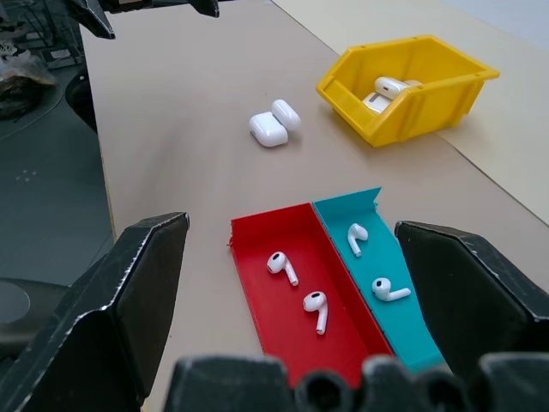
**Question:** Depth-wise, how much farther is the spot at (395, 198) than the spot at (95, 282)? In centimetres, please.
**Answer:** 27.4

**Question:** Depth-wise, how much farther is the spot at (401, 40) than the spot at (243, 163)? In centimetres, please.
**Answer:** 7.4

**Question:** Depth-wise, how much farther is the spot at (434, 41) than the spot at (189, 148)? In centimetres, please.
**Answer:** 7.0

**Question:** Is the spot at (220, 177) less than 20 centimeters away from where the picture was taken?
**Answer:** no

